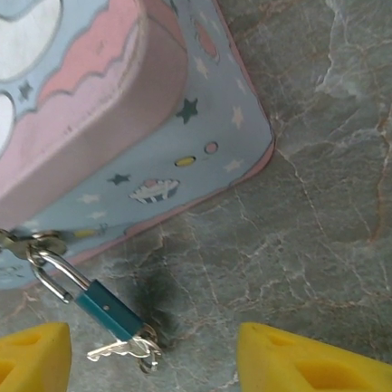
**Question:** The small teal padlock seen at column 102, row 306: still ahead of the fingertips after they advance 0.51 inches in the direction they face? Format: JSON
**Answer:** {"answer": true}

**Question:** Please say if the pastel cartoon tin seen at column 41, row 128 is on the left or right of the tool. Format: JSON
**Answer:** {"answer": "left"}

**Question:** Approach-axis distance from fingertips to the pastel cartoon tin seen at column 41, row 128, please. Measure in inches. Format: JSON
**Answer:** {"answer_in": 0.5}

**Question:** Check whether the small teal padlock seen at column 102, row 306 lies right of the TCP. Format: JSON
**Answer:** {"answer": false}

